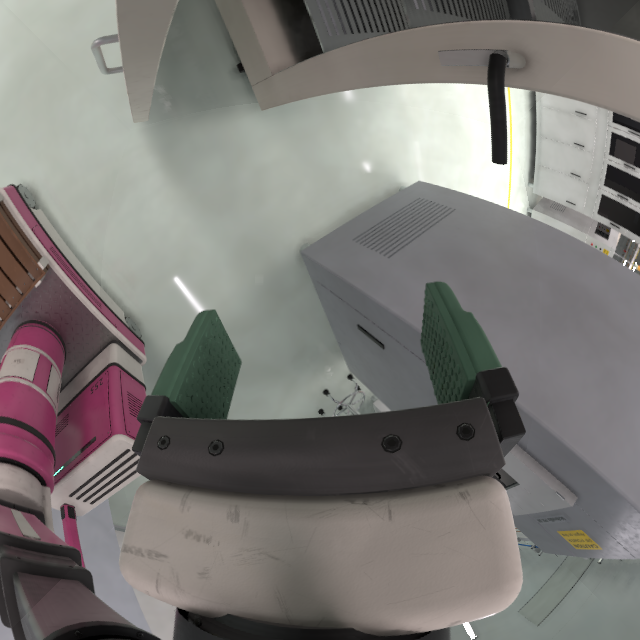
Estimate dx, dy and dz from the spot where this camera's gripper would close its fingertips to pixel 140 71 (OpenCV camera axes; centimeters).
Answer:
(-24.1, -33.5, 8.1)

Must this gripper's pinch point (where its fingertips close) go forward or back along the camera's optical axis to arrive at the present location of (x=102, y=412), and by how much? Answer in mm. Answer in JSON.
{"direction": "forward", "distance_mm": 449}

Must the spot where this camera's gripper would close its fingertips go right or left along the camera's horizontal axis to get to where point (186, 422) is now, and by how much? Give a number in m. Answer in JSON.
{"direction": "left", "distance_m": 0.039}

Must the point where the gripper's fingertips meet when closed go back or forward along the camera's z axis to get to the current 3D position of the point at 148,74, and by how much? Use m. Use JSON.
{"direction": "forward", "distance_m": 0.101}

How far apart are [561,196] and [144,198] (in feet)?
13.503

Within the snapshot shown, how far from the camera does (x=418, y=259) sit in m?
1.028

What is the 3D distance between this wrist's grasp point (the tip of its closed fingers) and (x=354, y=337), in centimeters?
129.7

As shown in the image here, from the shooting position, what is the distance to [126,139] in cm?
69.3

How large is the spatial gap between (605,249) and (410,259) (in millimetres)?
3579

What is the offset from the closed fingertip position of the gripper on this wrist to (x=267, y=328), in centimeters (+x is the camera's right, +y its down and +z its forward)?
(-29.5, 4.4, 142.0)

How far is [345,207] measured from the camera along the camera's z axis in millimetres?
1424

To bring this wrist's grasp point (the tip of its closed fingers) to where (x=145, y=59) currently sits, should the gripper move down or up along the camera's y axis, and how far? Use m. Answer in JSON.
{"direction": "up", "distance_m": 0.311}

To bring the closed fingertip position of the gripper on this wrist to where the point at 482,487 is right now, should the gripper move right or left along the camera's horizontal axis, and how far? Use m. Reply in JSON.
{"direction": "right", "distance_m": 0.033}

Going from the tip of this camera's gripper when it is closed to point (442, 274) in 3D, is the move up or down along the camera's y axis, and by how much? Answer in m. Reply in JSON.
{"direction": "up", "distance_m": 0.168}

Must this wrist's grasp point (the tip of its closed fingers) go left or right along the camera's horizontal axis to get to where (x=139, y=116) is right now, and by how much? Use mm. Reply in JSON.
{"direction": "left", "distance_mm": 491}

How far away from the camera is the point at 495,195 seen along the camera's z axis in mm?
2317

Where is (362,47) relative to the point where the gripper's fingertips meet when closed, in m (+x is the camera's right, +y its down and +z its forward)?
(0.083, -0.541, 0.232)

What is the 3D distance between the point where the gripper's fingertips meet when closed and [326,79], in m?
0.690

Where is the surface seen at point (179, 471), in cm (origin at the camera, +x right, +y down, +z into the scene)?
(-3.6, 3.9, 5.8)

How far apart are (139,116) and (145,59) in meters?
0.496
